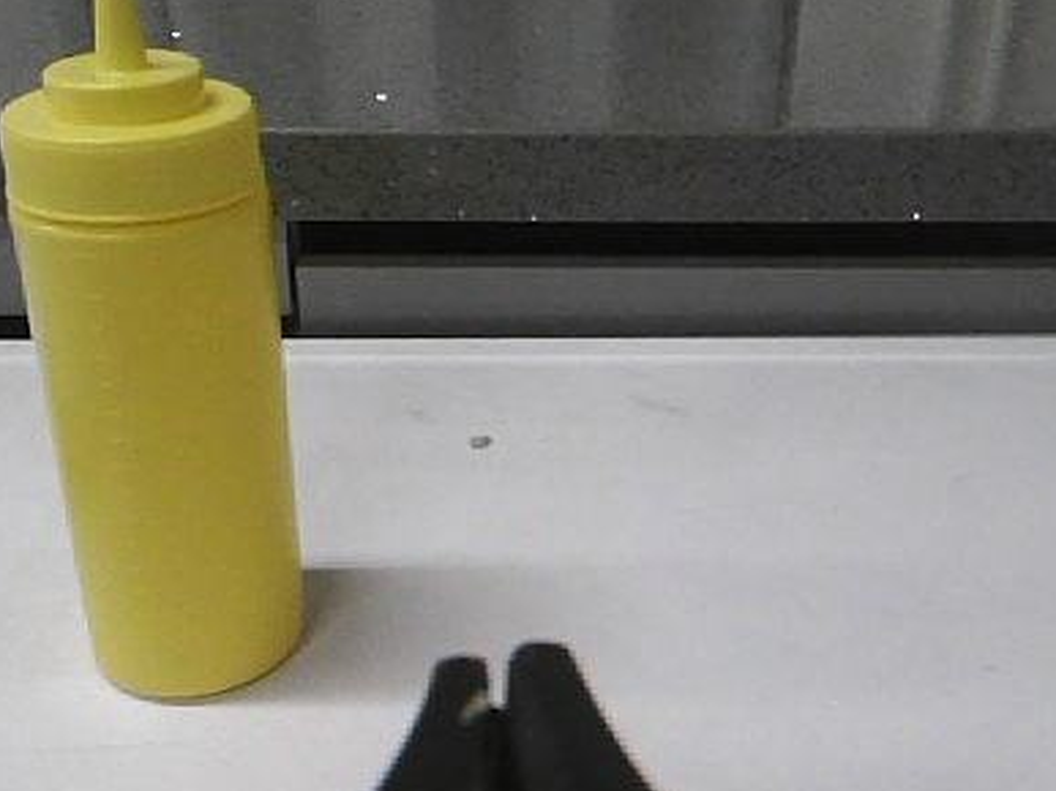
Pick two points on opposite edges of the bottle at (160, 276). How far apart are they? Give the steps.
Actual span ≈ 6.0 cm
Edges: (27, 297), (272, 259)
Apparent span = sqrt((272 - 27)^2 + (297 - 259)^2) = 248 px
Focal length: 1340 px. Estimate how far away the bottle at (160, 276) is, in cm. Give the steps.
Depth = focal length * actual span / apparent span = 1340 * 6.0 / 248 = 32.4 cm
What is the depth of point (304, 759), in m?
0.359
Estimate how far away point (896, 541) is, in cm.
45.2
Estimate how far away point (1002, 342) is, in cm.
58.5
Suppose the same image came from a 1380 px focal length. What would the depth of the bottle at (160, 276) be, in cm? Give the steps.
Depth = focal length * actual span / apparent span = 1380 * 6.0 / 248 = 33.4 cm
